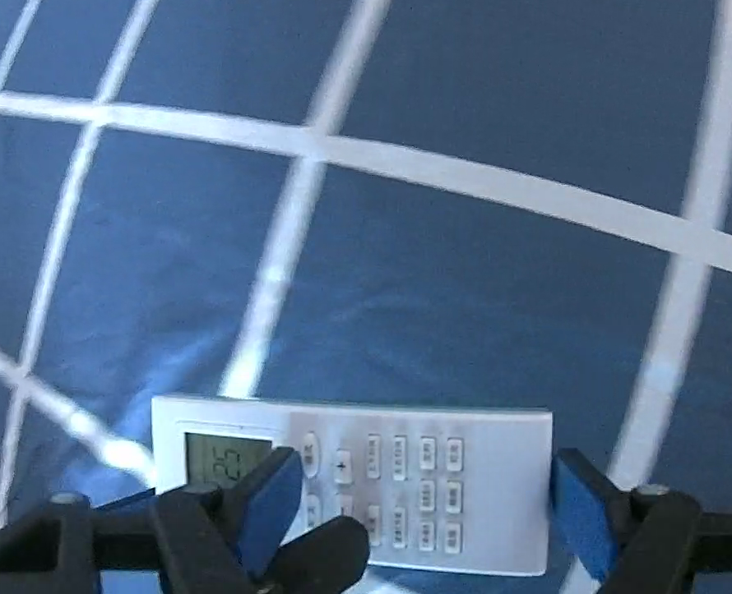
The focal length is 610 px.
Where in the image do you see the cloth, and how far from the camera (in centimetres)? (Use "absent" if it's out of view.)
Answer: (516, 97), 21.0 centimeters
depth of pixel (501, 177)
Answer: Looks like 20.9 centimeters.
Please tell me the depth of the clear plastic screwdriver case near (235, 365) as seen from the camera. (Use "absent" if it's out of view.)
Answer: absent
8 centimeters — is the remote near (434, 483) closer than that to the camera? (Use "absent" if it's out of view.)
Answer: No.
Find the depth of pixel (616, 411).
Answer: Around 18.2 centimeters.
